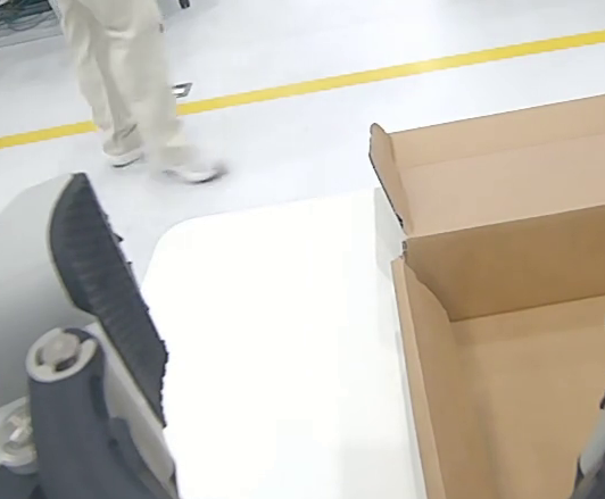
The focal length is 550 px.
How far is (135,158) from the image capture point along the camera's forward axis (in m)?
1.984

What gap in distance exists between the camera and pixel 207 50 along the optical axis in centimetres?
256.9

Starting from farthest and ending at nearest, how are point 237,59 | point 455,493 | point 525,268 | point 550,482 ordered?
point 237,59 > point 525,268 > point 550,482 > point 455,493

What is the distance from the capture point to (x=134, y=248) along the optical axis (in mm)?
1679

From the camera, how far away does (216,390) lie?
38.6cm

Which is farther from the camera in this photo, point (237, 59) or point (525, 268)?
point (237, 59)

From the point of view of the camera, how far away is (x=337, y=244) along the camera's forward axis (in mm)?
462

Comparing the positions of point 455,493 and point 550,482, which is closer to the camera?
point 455,493

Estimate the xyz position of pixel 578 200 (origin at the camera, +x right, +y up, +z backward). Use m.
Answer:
(0.176, 0.030, -0.329)

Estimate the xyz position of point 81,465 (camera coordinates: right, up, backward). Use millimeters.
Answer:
(-28, -27, -74)

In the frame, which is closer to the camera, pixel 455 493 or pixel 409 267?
pixel 455 493

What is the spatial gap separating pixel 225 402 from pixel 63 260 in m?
0.301

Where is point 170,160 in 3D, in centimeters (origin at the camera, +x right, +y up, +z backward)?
(-42.1, 28.4, -177.0)

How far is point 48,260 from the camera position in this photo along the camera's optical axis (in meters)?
0.091

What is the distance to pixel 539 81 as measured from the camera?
69.49 inches

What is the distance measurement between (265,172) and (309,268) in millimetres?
1355

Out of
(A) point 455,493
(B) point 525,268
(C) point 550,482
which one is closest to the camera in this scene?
(A) point 455,493

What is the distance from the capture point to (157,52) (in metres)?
1.594

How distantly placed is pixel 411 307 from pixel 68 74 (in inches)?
113.53

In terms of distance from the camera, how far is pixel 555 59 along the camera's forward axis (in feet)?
5.993

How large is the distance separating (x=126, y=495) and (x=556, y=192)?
347 millimetres

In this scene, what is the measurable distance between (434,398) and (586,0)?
7.921 ft

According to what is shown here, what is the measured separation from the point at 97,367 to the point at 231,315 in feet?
1.132
